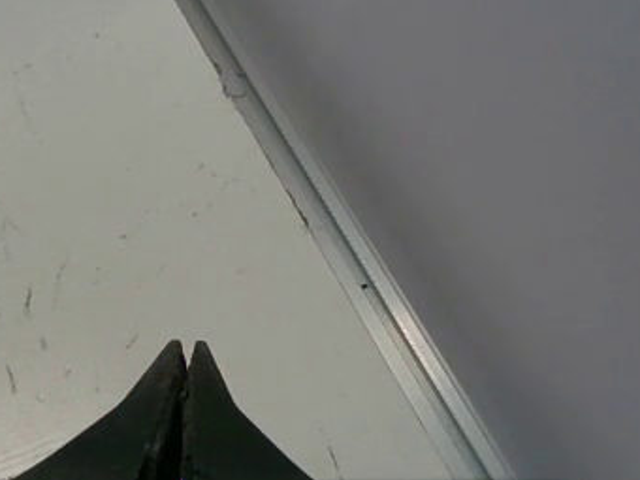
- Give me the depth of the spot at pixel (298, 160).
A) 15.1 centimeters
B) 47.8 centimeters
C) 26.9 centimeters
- B
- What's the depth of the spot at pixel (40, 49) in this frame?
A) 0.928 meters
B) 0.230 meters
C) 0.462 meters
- C
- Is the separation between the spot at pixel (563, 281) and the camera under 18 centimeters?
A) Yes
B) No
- B
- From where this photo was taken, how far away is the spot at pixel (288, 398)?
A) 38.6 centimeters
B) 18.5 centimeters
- A
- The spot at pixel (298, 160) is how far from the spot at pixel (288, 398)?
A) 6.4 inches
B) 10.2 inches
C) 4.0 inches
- A
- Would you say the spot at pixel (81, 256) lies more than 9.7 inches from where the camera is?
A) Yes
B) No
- A
